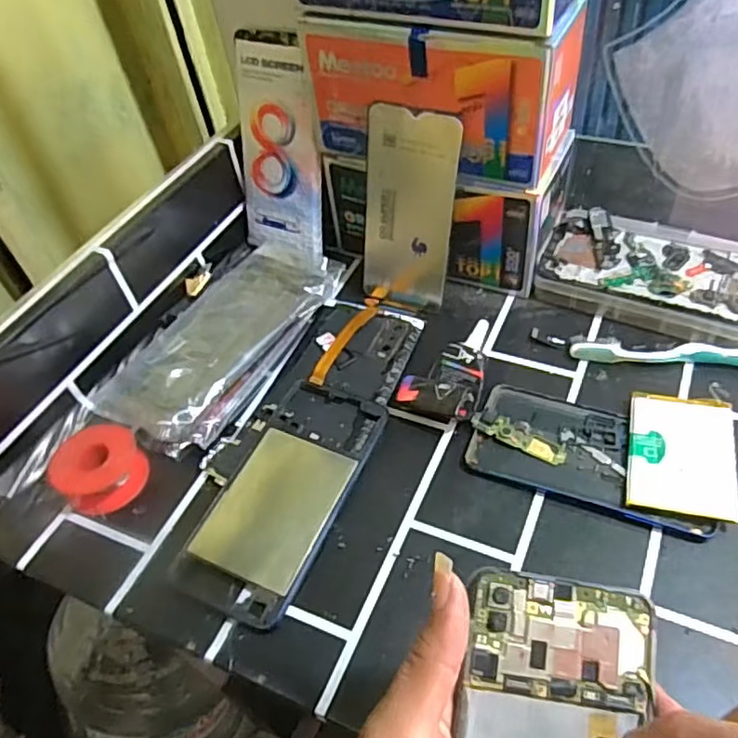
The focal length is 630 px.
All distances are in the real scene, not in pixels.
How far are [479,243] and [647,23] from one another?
0.604ft

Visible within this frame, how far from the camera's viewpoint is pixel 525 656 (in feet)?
0.738

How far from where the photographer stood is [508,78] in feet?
1.281

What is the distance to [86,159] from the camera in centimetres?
90.5

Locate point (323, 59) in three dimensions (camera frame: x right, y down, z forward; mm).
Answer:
(-31, -214, 443)

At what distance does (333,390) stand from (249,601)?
153 mm

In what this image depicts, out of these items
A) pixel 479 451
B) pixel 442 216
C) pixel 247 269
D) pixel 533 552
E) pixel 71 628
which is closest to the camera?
pixel 533 552

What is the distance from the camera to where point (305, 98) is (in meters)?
0.489

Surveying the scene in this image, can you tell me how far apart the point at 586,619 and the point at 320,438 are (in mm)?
230

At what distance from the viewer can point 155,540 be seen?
395 millimetres

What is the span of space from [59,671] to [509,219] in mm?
790

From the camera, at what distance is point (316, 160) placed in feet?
1.677

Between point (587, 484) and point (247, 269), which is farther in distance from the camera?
point (247, 269)

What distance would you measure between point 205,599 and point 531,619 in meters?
0.208

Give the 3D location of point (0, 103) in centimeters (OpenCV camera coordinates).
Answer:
(-43.5, -31.3, 77.5)

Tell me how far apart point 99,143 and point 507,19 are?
72.2cm

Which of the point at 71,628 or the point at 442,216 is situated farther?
the point at 71,628

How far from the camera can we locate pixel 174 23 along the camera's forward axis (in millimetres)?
815

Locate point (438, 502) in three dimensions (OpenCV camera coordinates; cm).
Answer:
(4.4, 8.4, 39.0)

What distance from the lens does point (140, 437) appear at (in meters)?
0.447

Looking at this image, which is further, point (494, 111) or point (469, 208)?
point (469, 208)

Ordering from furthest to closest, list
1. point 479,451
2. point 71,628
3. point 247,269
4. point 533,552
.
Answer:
point 71,628 → point 247,269 → point 479,451 → point 533,552

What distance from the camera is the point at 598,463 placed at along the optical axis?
1.285ft
